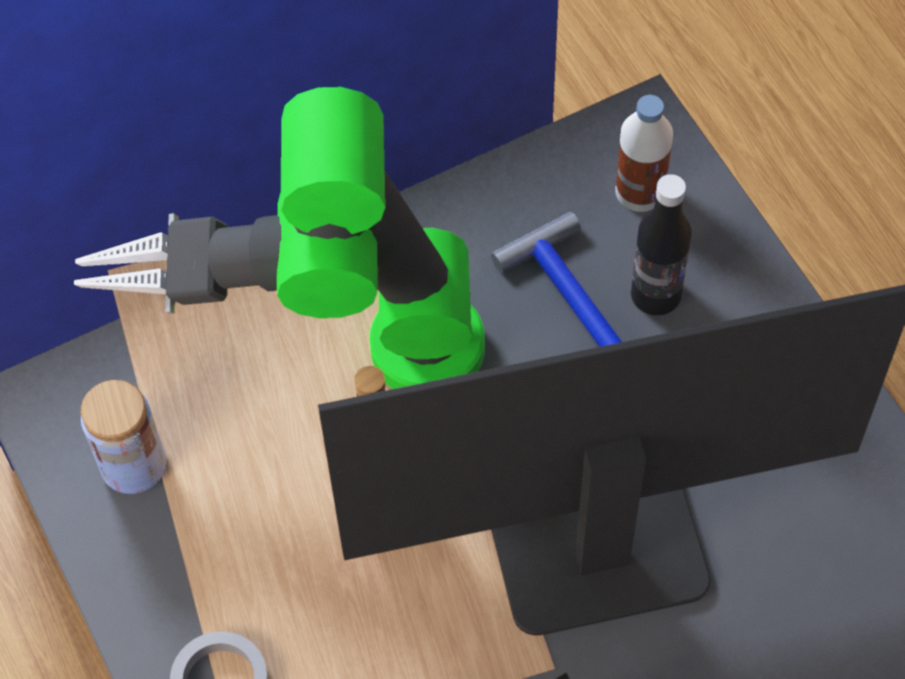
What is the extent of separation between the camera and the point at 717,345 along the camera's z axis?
1.843 m

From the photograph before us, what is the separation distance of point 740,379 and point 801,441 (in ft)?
0.639

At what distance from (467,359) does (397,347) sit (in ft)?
0.357

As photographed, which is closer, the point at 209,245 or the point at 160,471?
the point at 209,245

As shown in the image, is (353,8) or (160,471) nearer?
(160,471)

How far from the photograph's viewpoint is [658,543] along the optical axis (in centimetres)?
221.0

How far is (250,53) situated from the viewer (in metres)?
2.546

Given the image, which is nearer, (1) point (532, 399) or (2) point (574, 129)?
(1) point (532, 399)

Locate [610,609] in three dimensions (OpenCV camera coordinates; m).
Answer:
(0.170, 0.292, 2.174)

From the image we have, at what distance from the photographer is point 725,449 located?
2050 millimetres

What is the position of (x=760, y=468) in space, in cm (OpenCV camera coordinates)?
(32.3, 13.5, 211.3)

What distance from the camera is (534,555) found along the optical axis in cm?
220.5

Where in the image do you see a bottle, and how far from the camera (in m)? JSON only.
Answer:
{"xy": [662, 251], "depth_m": 2.237}

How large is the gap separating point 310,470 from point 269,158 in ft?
2.073

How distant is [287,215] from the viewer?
197.6 cm

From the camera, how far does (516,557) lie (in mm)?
2205

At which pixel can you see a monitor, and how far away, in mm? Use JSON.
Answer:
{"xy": [606, 451], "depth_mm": 1966}

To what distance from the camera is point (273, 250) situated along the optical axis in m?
2.036

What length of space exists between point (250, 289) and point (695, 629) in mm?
660
